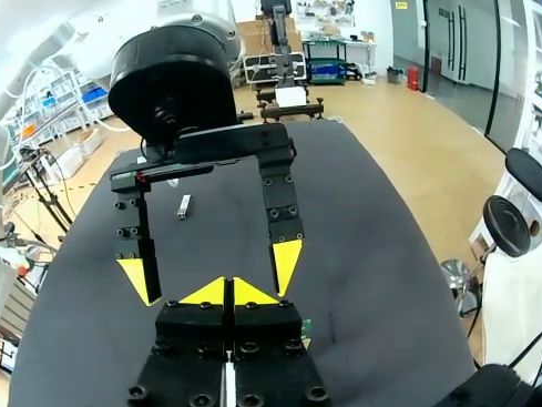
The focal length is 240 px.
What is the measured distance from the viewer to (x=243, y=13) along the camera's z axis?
101.13 inches

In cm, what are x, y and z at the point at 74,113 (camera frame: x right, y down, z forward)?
(-368.4, -173.5, 305.0)

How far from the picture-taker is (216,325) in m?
0.07

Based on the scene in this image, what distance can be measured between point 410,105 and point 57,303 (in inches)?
142.25

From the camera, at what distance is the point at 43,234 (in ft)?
4.68

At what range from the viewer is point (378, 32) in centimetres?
300.9

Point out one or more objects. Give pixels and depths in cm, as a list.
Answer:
- optical modules [184, 204]: 39.1 cm

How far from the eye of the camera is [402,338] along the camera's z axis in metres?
0.21

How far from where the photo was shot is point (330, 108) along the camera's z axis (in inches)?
100.72

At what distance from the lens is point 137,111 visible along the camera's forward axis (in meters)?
0.10

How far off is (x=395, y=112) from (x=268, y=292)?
2.92 m

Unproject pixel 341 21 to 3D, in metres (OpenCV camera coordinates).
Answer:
(1.297, -2.934, 2.860)

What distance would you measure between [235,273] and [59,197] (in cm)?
275.8

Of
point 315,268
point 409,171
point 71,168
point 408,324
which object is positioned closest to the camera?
point 408,324

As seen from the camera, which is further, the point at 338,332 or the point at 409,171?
the point at 409,171

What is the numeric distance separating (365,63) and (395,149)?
8.331 feet

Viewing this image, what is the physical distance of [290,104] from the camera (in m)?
2.22

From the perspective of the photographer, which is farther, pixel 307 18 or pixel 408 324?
pixel 307 18
